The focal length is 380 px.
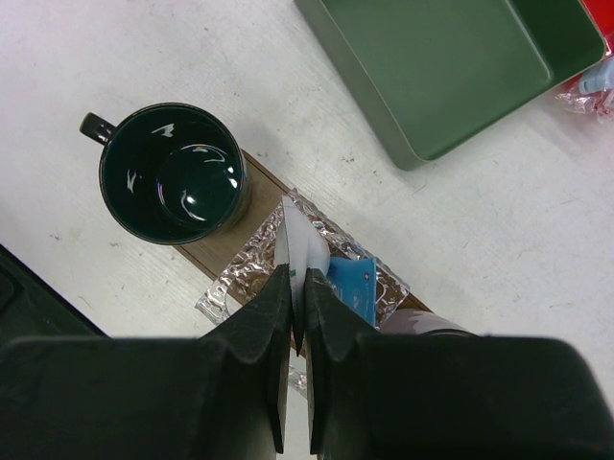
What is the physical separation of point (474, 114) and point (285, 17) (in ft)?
0.651

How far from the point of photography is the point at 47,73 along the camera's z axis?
339mm

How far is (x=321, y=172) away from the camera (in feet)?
1.142

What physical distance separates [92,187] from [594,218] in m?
0.472

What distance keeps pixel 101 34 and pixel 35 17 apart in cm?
5.9

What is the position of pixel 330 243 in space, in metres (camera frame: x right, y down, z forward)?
(0.016, 0.010, 0.238)

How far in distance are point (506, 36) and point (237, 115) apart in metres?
0.266

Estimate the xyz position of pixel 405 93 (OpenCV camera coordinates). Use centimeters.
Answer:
(9.4, -12.6, 35.1)

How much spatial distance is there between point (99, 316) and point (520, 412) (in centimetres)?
37.5

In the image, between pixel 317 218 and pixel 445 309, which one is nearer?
pixel 317 218

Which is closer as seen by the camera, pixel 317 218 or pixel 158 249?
pixel 317 218

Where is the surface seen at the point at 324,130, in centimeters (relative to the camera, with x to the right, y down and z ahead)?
(1.8, -9.0, 34.9)

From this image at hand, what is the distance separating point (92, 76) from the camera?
340 millimetres

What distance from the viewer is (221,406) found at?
42 mm

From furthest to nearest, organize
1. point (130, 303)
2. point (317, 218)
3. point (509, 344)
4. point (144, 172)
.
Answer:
point (130, 303) > point (144, 172) > point (317, 218) > point (509, 344)

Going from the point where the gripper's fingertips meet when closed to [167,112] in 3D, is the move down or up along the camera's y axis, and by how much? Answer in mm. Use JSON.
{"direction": "up", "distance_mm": 92}

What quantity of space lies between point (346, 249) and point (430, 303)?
0.509 feet

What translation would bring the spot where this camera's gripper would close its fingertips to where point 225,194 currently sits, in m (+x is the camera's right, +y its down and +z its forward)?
(-0.063, -0.048, 0.168)

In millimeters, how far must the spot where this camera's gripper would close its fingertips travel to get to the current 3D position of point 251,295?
97

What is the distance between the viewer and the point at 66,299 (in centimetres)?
33.7

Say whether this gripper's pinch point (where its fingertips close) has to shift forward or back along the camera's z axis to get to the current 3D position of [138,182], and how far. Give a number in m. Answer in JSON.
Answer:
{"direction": "forward", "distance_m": 0.123}

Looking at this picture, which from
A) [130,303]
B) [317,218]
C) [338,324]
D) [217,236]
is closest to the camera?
[338,324]

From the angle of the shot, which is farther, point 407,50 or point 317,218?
point 407,50

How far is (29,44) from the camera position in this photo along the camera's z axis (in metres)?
0.338

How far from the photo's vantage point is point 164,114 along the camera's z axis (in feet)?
0.782

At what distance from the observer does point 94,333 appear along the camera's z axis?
339 millimetres

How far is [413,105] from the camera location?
0.351 metres
